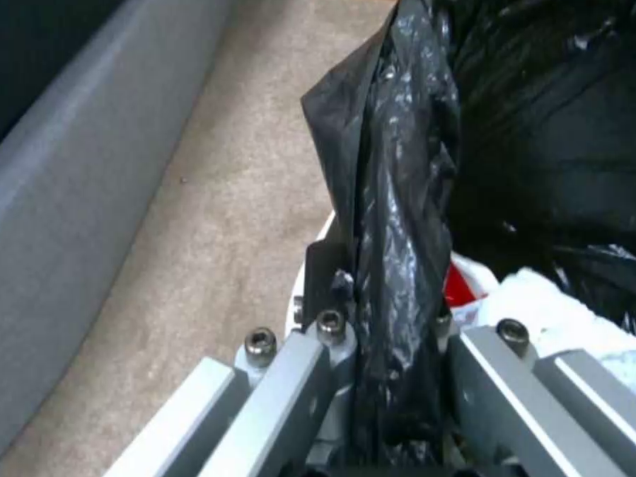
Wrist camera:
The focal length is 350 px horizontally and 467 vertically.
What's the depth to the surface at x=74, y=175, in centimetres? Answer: 39.1 cm
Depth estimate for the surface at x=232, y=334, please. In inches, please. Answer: 17.6 in
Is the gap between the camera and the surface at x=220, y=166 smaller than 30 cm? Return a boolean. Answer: false
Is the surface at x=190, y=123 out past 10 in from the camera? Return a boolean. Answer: true
